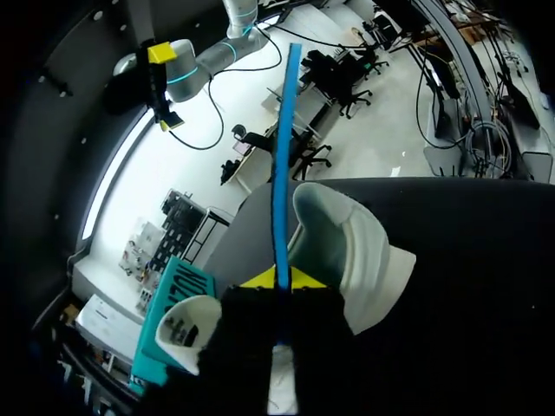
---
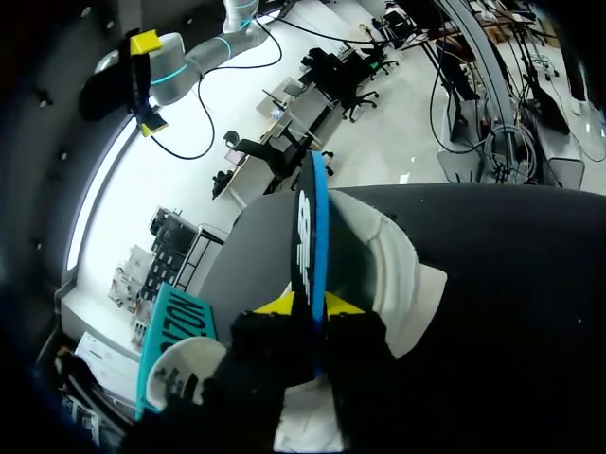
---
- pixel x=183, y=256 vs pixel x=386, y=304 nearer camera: pixel x=386, y=304
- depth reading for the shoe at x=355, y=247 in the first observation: 0.4 feet
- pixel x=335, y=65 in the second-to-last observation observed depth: 6.0 feet
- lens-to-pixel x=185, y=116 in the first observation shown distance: 8.7 feet
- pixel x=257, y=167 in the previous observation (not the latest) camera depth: 10.7 feet
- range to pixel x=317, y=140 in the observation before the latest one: 9.2 feet
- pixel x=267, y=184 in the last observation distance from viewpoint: 10.7 feet
